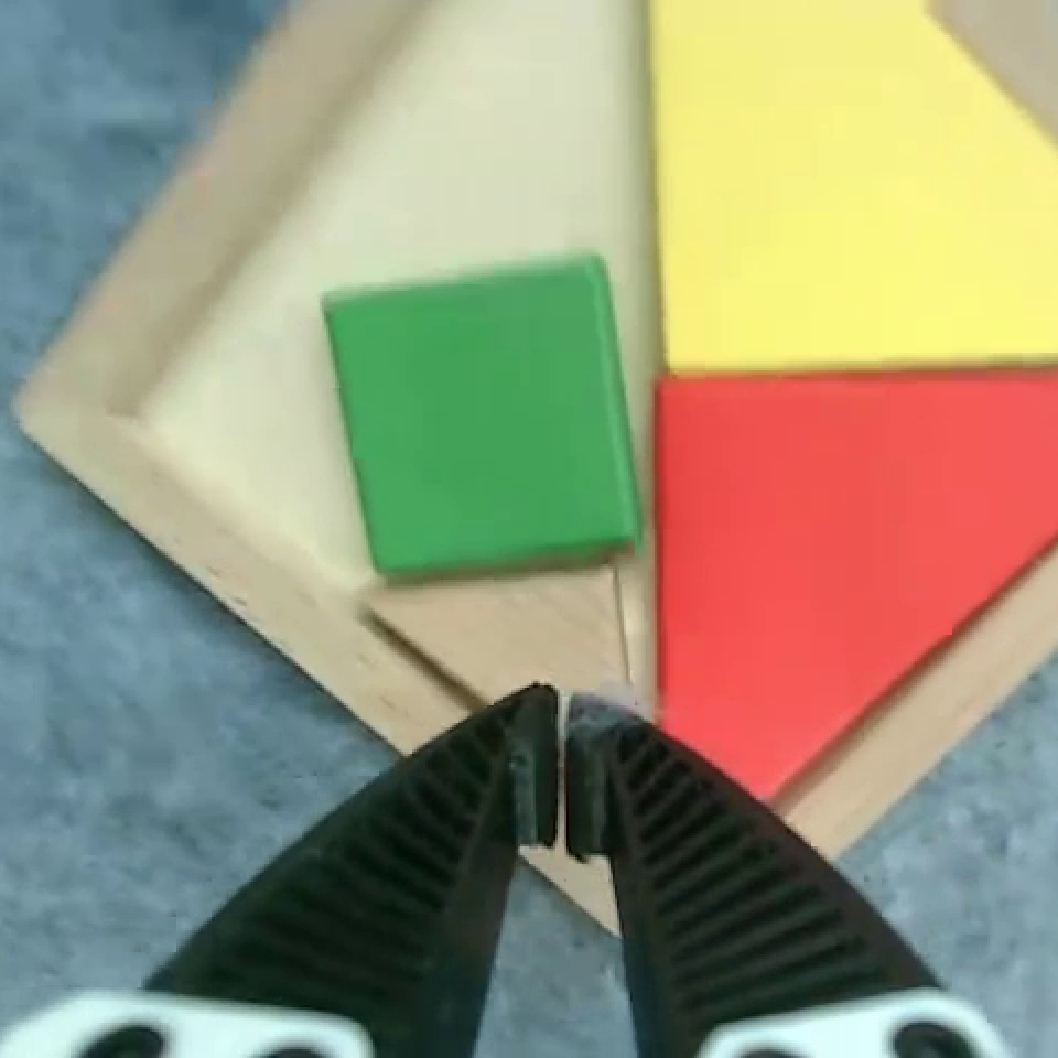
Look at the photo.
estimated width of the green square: 3.5 cm
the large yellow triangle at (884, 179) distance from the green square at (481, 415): 5.6 cm
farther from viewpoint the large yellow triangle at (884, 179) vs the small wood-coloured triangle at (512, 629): the small wood-coloured triangle
